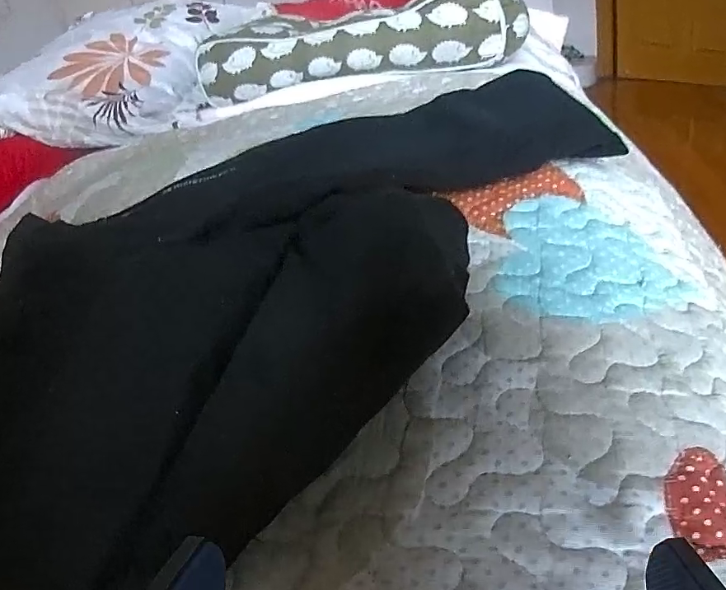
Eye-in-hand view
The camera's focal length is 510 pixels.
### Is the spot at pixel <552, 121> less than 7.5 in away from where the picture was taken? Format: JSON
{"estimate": false}

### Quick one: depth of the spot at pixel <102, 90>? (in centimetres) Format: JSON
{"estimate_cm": 63.0}

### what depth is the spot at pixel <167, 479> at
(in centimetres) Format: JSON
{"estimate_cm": 13.7}

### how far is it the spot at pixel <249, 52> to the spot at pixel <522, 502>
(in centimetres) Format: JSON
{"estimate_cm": 62.2}

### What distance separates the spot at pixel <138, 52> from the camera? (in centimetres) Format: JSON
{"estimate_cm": 68.5}

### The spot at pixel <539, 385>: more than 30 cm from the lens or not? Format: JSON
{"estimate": false}

